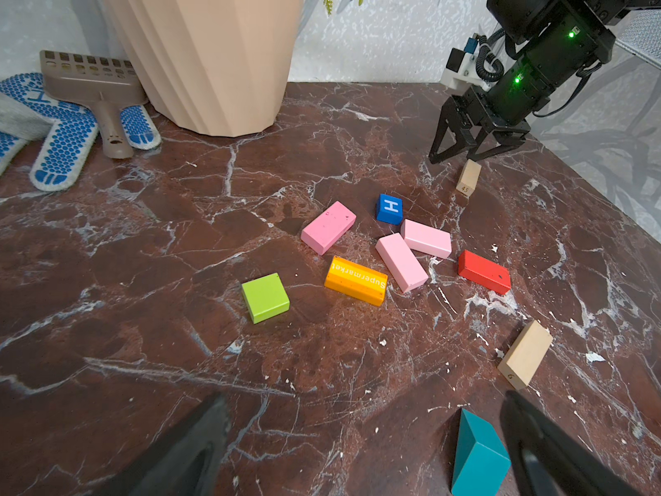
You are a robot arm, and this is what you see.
Is the orange block seen at x=354, y=280 to the left or right of the beige flowerpot in the image?
Answer:
Right.
In the camera image, which side of the green cube seen at x=263, y=292 is the gripper on: left or right?
Answer:
Right.
Relative to the beige flowerpot, tell me if the red block seen at x=478, y=269 is right or left in the image.
Answer:
Right.
Relative to the photo, should the beige flowerpot be pushed down or up so it arrives at the red block seen at x=478, y=269?
Answer:
Down.
Down or up in the picture: which way must the beige flowerpot go to end up at the green cube seen at x=263, y=292?
Answer:
Down.
Tell me if the beige flowerpot is up or down from the orange block seen at x=354, y=280 in this photo.
Answer:
Up.
